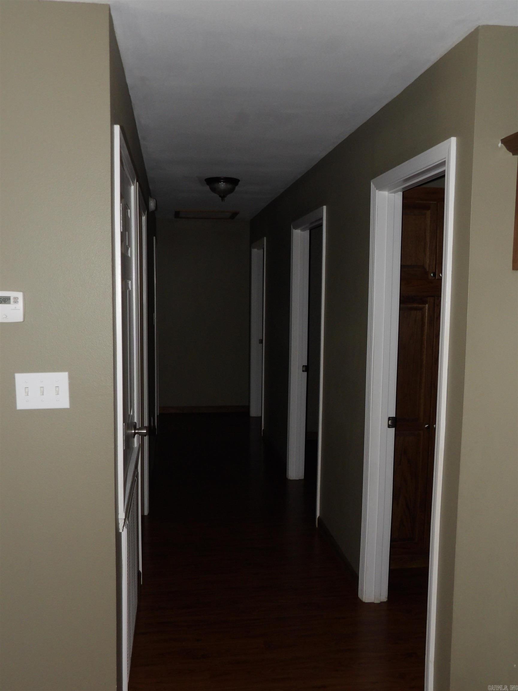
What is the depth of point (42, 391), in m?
1.749
